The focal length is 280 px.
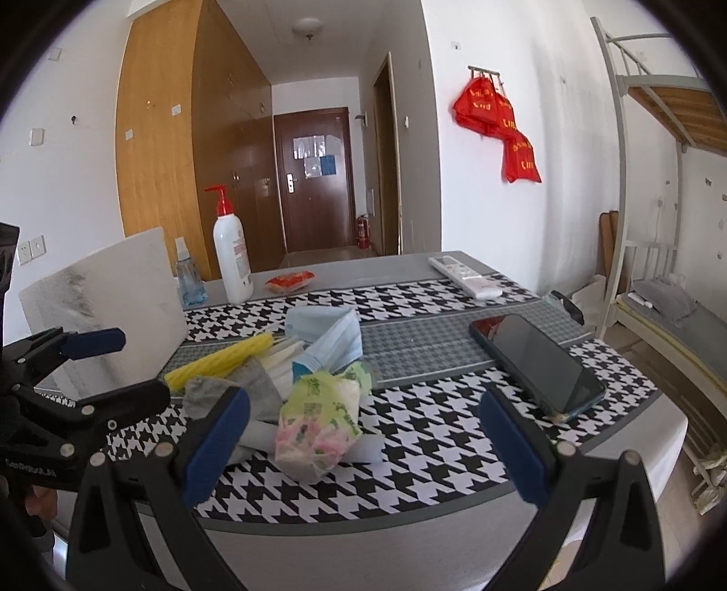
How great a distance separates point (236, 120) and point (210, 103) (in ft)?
1.840

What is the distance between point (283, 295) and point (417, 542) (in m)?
0.400

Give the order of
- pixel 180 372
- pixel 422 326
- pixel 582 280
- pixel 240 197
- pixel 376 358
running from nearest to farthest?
pixel 180 372
pixel 376 358
pixel 422 326
pixel 582 280
pixel 240 197

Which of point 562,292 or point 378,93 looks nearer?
point 562,292

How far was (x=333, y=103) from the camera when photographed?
302.6cm

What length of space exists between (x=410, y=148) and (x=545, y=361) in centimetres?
172.9

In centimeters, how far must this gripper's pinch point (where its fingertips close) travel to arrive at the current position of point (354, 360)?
14.3

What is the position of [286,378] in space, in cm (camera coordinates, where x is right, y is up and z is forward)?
(-6.9, -6.2, 23.6)

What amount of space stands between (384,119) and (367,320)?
2686 mm

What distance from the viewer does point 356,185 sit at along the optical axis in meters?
3.580

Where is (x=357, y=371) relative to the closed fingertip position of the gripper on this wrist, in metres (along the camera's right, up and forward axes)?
(-0.006, -0.009, 0.073)

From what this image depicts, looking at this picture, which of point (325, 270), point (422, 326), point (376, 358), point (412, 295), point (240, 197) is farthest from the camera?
point (240, 197)

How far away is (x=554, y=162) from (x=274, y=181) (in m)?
3.207

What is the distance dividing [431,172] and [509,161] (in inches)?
17.09

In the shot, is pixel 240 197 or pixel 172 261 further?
pixel 240 197

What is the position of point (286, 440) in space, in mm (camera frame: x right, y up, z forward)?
(-49, -83, 158)

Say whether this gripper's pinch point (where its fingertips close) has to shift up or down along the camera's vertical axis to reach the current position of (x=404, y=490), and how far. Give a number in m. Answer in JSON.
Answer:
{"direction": "down", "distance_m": 0.076}

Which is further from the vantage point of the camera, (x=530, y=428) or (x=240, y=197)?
(x=240, y=197)

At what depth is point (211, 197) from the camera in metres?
1.380

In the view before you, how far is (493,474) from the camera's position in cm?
14.5

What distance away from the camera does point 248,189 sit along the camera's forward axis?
6.990 ft

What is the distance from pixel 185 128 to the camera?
1.010 metres

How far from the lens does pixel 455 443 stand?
17.5 centimetres

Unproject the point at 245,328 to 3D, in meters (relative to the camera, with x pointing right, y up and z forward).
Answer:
(-0.161, -0.026, 0.352)

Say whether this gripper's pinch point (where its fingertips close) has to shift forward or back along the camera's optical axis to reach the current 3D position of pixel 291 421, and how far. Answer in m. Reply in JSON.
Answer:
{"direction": "forward", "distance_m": 0.044}

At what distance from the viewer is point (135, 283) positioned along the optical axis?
229 mm

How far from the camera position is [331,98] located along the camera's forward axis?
2990 millimetres
